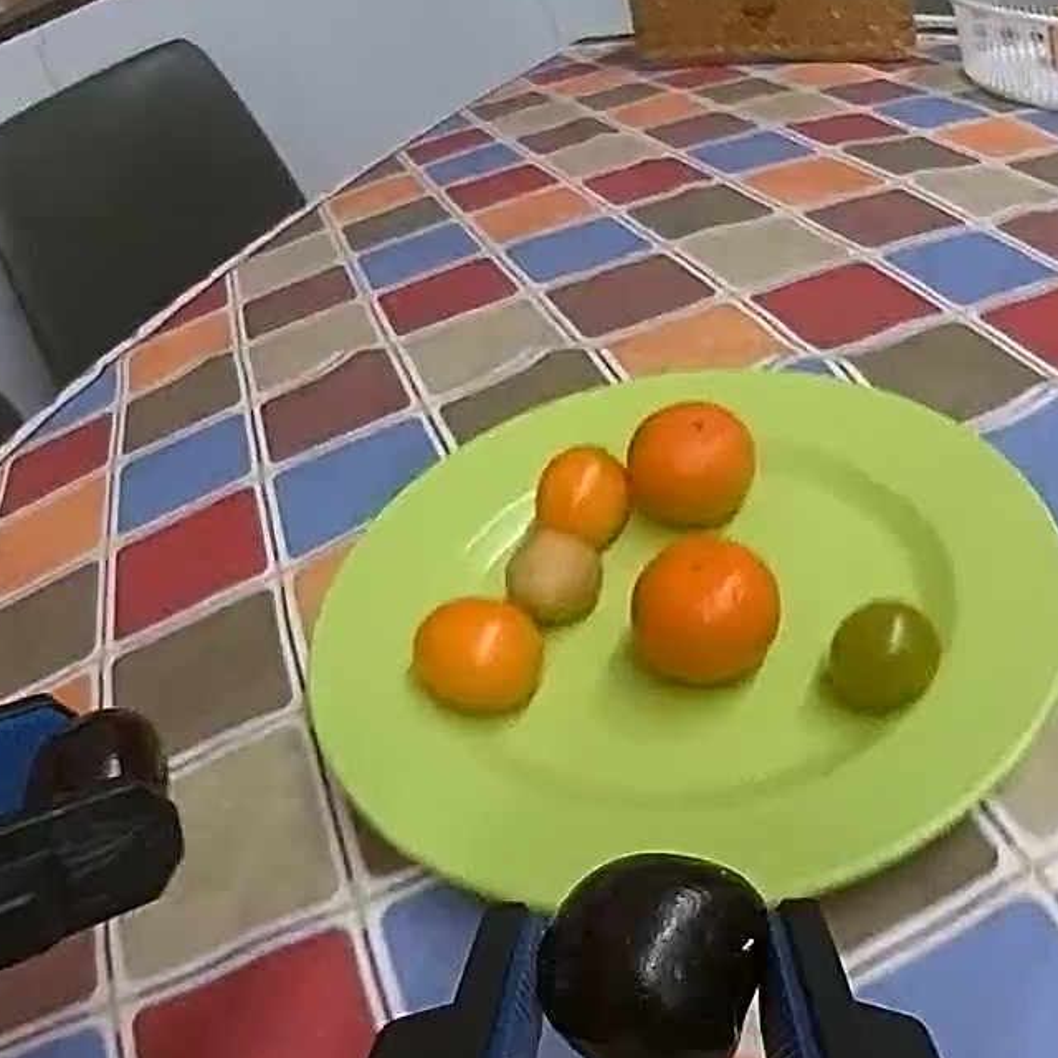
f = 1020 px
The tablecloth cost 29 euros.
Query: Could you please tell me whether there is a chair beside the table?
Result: Yes, there is a dark chair beside the table.
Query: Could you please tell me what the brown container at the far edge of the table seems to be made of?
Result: Woven wicker
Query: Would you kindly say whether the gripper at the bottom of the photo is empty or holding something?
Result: Holding something
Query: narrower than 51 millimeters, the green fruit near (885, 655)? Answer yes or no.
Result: Yes
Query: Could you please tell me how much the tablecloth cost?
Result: 29 euros
